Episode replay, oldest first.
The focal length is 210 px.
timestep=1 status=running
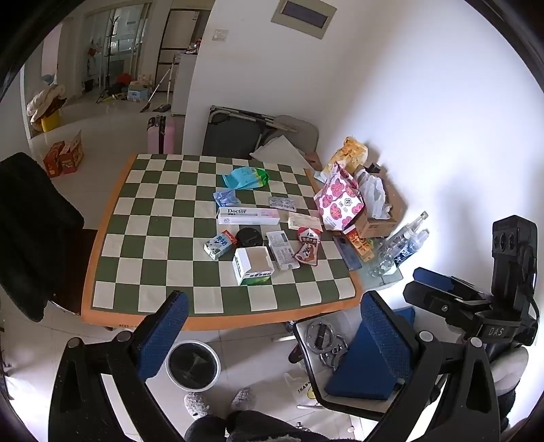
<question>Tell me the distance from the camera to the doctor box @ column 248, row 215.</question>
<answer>The depth is 67.3 centimeters.</answer>
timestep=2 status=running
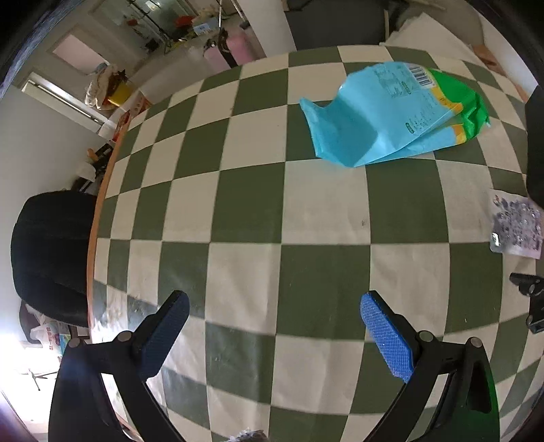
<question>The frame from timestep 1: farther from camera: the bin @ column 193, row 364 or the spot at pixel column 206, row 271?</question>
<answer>the bin @ column 193, row 364</answer>
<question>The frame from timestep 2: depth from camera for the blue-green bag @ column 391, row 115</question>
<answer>The blue-green bag @ column 391, row 115 sits about 13.9 centimeters away.</answer>
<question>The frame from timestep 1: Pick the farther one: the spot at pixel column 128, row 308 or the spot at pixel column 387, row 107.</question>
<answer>That would be the spot at pixel column 387, row 107.</answer>
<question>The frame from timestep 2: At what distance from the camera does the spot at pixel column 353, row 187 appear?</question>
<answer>Maybe 16.3 centimeters.</answer>
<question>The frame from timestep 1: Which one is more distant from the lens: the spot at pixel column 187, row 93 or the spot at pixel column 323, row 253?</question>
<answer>The spot at pixel column 187, row 93, by depth.</answer>
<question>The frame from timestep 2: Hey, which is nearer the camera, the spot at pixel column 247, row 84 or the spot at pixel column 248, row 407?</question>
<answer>The spot at pixel column 248, row 407 is nearer.</answer>
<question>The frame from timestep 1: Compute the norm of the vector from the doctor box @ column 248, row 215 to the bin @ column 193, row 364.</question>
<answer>Looks like 84.7 centimeters.</answer>
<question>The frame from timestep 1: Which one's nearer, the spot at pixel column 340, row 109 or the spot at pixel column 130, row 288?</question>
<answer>The nearer one is the spot at pixel column 130, row 288.</answer>
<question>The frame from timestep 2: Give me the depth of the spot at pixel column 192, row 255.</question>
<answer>19.9 centimeters or so.</answer>
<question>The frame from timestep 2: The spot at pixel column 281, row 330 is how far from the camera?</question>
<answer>15.8 centimeters from the camera.</answer>
